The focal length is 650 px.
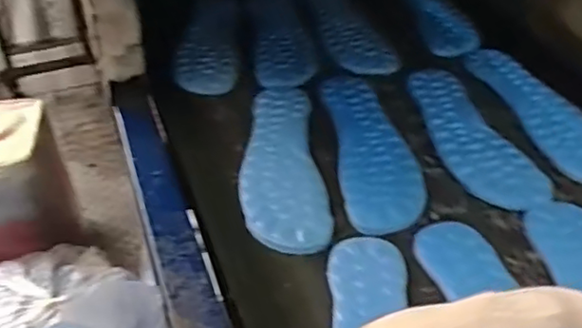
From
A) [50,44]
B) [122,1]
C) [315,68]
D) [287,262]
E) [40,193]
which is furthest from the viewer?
[50,44]

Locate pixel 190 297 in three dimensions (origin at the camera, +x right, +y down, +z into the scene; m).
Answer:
(-0.084, 0.111, 0.545)

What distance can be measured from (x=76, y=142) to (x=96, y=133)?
0.066m

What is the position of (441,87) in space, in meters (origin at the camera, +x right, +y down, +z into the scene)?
(0.179, -0.091, 0.772)

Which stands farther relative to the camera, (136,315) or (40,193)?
(40,193)

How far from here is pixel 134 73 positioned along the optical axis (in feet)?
2.375

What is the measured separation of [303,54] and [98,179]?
977mm

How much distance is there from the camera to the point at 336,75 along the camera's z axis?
0.798 m

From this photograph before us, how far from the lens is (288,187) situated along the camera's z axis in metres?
0.635

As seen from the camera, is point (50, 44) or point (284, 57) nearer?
point (284, 57)

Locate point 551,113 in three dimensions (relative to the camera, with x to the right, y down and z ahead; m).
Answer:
(0.296, -0.057, 0.733)

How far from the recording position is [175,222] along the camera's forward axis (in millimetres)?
611

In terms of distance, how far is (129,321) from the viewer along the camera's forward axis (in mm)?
1000

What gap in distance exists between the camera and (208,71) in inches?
31.81

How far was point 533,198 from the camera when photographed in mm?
630

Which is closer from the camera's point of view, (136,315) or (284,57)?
(284,57)

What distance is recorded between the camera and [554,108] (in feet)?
2.424

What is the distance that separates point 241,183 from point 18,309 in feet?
2.302

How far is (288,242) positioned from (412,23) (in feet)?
1.491

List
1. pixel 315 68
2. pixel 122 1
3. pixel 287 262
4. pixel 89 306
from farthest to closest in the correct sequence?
pixel 89 306, pixel 315 68, pixel 122 1, pixel 287 262

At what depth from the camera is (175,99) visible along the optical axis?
746mm

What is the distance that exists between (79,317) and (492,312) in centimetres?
85.7

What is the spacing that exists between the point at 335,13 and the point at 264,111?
259 mm
